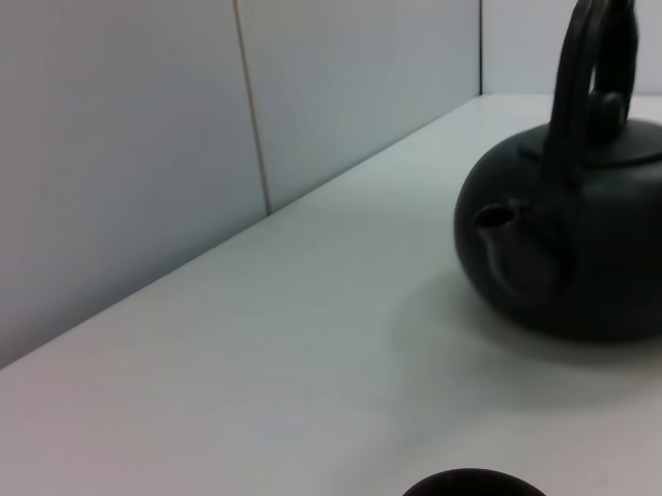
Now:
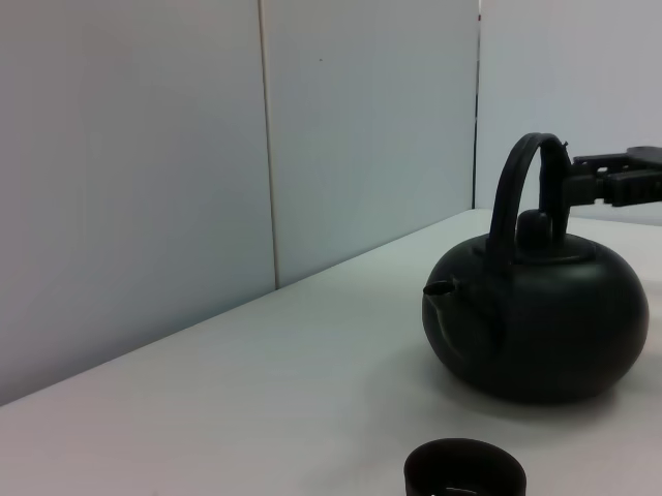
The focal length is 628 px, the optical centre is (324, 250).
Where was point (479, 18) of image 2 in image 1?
out of view
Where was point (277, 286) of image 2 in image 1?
[269, 211]
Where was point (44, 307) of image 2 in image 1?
out of view
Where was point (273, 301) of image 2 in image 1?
[266, 229]
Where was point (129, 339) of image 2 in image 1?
[99, 294]
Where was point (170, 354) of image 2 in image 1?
[149, 310]
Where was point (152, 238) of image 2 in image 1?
[109, 170]
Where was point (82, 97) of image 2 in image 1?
out of view
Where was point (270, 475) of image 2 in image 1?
[287, 472]
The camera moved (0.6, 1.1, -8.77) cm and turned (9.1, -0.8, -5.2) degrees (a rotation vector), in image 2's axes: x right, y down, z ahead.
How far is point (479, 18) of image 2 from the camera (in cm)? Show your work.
Match in image 1: out of view, so can't triangulate
Depth by eye: about 81.8 cm
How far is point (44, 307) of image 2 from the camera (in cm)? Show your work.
Match in image 1: out of view, so can't triangulate
Depth by eye: about 43.4 cm
